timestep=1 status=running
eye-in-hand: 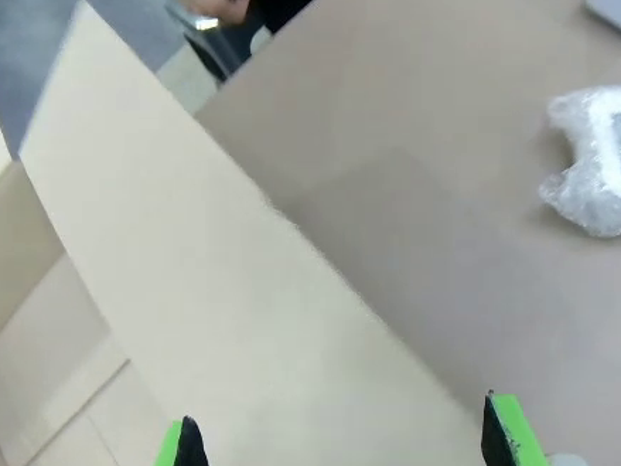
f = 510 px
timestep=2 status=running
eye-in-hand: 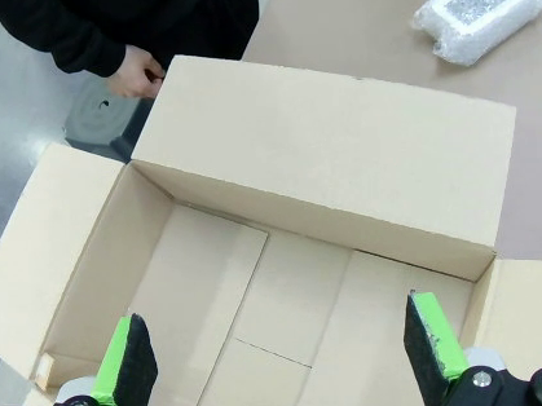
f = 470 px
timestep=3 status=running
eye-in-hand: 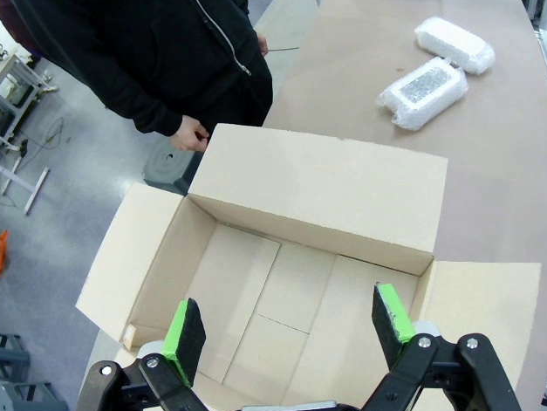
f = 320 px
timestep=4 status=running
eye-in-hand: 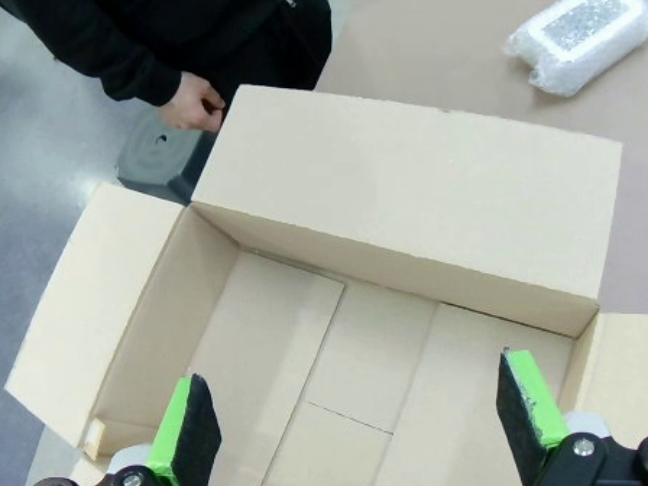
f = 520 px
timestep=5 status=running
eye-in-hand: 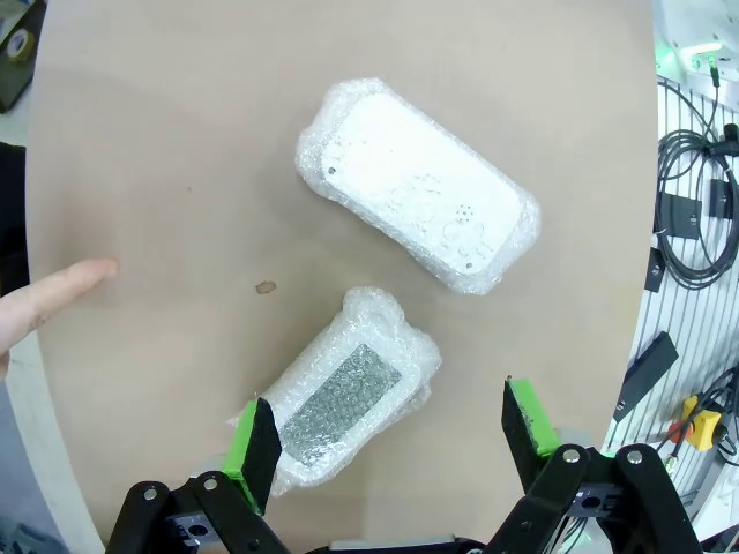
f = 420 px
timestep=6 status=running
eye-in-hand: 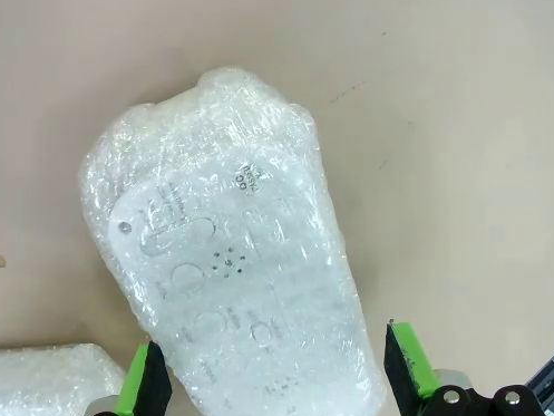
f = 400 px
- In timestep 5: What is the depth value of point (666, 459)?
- About 21.0 inches
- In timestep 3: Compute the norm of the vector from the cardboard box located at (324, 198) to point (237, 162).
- About 5.5 inches
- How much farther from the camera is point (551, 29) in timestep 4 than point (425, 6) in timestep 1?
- 3.9 inches
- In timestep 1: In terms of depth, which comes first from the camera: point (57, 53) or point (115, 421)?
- Point (115, 421)
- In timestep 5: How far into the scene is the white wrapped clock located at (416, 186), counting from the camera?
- About 10.4 inches
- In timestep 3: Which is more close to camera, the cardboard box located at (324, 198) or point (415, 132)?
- The cardboard box located at (324, 198)
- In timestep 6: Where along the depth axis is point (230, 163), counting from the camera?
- About 4.7 inches
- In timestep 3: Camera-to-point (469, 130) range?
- About 18.5 inches
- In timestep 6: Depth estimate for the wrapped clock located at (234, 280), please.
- About 5.3 inches
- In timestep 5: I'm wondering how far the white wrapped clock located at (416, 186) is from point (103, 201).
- About 10.1 inches
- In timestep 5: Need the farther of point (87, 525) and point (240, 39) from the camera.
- Point (87, 525)
